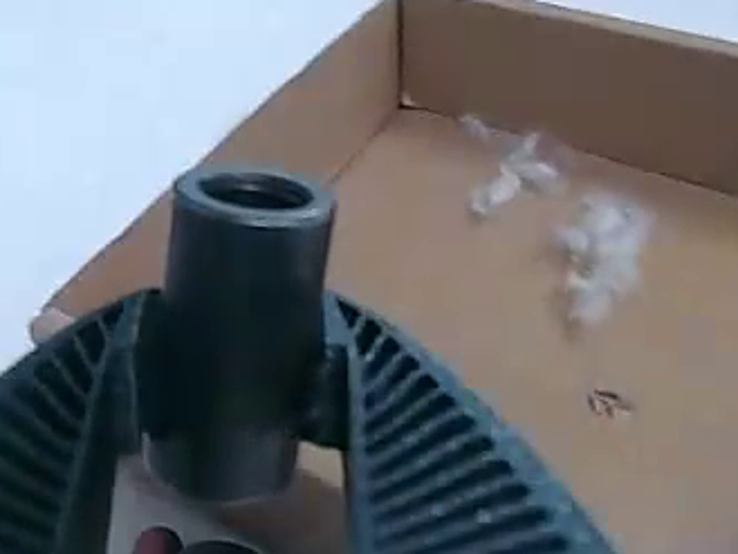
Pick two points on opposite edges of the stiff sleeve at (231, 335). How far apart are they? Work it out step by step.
True size ≈ 2.1 cm
Edges: (156, 323), (324, 351)
Size in pixels = √((324 − 156)² + (351 − 323)²) = 170 px
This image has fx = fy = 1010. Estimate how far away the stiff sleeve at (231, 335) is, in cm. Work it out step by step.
Distance = focal length × true size ÷ size in pixels = 1010 × 2.1 ÷ 170 = 12.5 cm
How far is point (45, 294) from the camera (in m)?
0.264
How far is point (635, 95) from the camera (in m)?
0.253
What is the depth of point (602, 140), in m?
0.266
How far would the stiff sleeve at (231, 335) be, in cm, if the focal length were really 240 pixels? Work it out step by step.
Distance = focal length × true size ÷ size in pixels = 240 × 2.1 ÷ 170 = 3.0 cm
